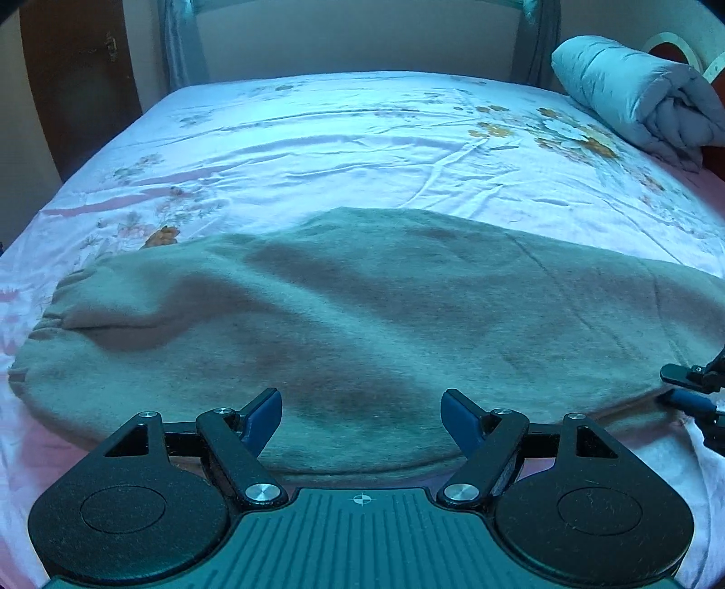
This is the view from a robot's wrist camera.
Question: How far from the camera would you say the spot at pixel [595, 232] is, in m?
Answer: 0.341 m

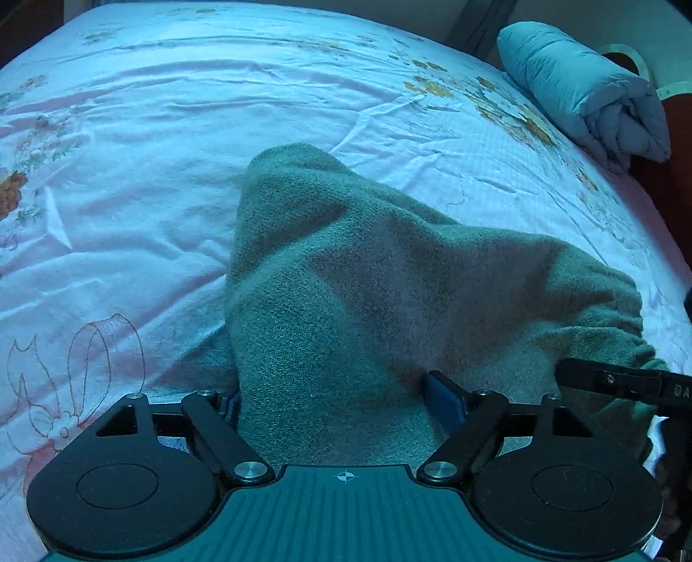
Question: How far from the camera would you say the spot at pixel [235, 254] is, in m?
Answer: 0.146 m

